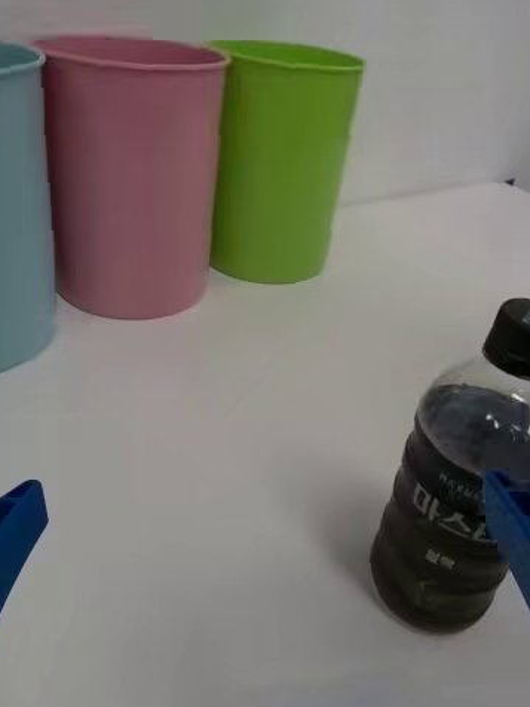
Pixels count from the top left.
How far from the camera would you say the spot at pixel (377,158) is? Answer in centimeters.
~82.6 cm.
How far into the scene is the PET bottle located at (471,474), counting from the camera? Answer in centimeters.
~25.2 cm.
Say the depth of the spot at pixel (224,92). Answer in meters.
~0.531 m.
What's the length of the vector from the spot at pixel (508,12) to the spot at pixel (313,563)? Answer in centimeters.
~84.4 cm.
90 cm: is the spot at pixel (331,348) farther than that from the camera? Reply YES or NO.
NO.
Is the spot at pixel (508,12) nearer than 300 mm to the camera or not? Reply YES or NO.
NO.
